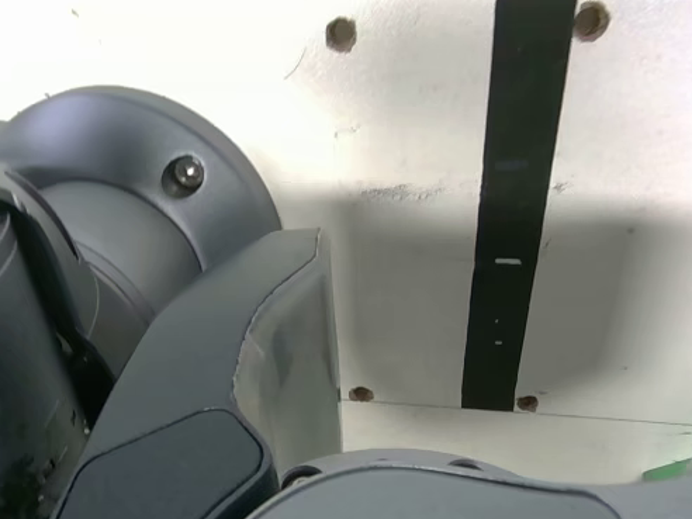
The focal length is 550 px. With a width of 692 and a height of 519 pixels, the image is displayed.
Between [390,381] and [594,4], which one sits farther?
[390,381]

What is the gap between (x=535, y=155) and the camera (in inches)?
6.45

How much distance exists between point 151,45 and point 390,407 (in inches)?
6.19

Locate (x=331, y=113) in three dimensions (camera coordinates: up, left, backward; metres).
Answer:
(0.043, 0.005, -0.164)

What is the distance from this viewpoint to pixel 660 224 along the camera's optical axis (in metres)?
0.170

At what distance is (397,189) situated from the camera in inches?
6.85

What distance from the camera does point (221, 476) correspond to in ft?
0.213

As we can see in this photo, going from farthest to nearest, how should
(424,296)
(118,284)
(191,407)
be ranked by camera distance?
(424,296) → (118,284) → (191,407)

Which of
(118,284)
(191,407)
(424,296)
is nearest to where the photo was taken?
(191,407)

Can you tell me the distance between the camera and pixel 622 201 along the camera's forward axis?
16.8 centimetres

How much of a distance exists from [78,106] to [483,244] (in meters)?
0.131

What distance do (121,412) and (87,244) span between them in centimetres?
7.5

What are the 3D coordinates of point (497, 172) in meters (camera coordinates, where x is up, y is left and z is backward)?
(0.026, -0.045, -0.168)

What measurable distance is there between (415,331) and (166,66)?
12.1cm

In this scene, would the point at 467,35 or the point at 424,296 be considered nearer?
the point at 467,35

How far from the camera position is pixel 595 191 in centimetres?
16.7

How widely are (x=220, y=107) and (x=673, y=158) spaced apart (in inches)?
5.20

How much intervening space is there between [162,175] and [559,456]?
189 mm

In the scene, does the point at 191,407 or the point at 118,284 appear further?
the point at 118,284

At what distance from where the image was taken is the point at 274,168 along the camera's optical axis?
17.5 cm

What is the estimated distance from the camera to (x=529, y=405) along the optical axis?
0.702ft

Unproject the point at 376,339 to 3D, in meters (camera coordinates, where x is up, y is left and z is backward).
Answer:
(-0.030, -0.011, -0.206)

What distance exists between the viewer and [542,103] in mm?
156
